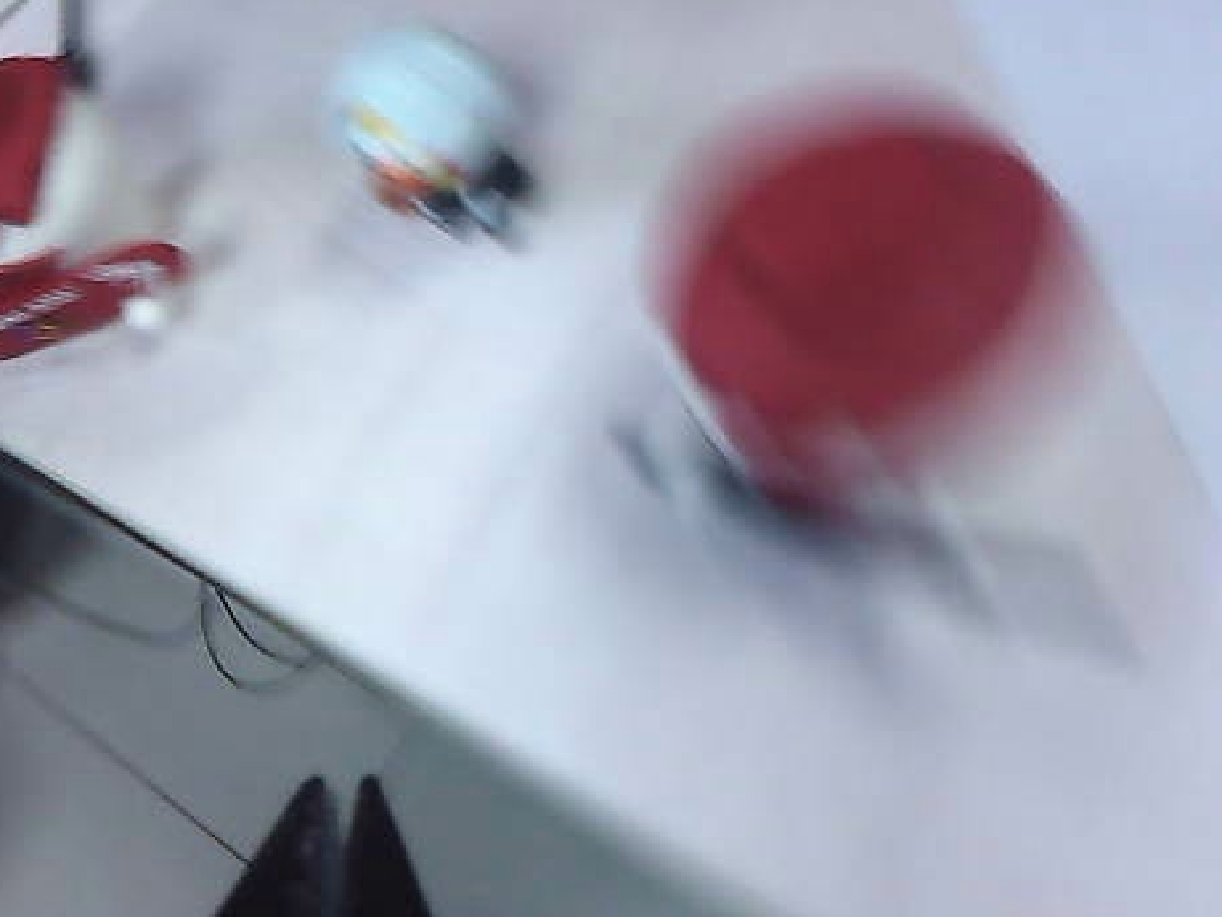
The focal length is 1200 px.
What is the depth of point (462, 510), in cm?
27.0
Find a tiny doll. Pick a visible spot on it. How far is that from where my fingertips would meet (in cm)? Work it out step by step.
Where the fingertips would meet: at (350, 794), depth: about 9.6 cm
Tiny doll: at (436, 131), depth: about 28.1 cm
Forward = object depth - fingertip depth = 28.1 - 9.6 = 18.5 cm
Right of the fingertips: about 0.3 cm
Down from the fingertips: about -8.2 cm
Distance = sqrt(forward^2 + right^2 + down^2) = sqrt(18.5^2 + 0.3^2 + (-8.2)^2) = 20.2 cm
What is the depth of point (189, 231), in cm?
35.8
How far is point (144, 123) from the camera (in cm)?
39.6
